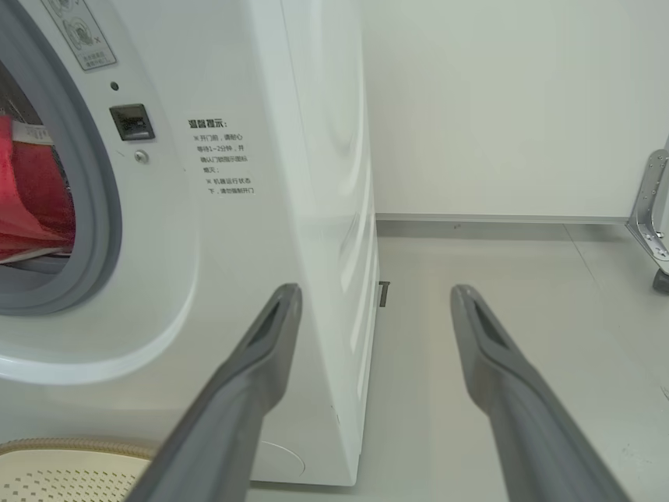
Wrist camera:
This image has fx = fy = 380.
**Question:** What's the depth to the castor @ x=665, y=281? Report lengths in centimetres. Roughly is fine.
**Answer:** 66 cm

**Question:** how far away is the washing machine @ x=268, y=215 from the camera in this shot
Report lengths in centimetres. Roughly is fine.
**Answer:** 25 cm

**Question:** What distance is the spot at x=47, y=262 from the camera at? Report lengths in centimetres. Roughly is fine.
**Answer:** 39 cm

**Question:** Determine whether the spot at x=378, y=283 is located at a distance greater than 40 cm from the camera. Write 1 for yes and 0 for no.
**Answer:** 1

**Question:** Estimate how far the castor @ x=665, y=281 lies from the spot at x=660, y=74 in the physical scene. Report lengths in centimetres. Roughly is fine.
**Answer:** 36 cm

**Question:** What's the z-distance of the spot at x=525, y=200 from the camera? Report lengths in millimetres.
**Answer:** 797 mm

